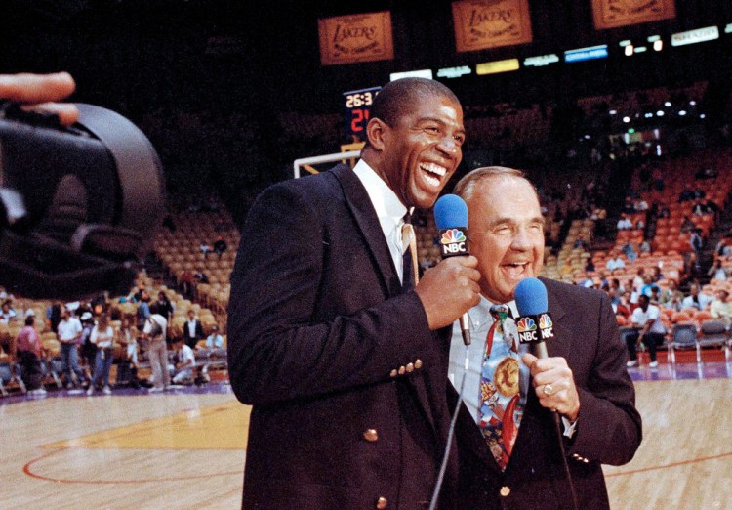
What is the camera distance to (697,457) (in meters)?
5.46

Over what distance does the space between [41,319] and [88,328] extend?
7.89ft

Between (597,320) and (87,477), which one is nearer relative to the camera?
(597,320)

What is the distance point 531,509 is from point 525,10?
53.0 ft

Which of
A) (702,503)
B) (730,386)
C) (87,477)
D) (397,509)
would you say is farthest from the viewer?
(730,386)

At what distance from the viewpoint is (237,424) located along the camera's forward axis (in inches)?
337

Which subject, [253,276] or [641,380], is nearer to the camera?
[253,276]

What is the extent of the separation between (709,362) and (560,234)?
26.7 feet

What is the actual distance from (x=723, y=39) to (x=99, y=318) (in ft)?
50.0

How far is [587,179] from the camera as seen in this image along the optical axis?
72.0ft

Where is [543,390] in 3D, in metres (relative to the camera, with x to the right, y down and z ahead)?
(0.35, 0.27, 1.54)

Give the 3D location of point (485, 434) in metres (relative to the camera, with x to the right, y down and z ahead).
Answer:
(0.27, 0.41, 1.76)

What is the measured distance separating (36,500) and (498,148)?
19437 millimetres

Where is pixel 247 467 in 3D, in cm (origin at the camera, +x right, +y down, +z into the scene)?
(-24, 42, 154)

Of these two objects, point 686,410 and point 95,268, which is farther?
point 686,410

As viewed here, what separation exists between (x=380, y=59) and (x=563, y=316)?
1586 cm

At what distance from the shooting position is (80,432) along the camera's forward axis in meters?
8.81

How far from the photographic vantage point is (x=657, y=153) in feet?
74.8

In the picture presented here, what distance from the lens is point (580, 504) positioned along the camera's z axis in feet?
5.80

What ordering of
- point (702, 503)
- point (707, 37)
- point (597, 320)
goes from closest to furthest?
point (597, 320) → point (702, 503) → point (707, 37)

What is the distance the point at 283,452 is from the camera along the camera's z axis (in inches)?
57.7

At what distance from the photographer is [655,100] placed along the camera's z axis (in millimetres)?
24109

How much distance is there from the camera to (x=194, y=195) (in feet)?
69.3
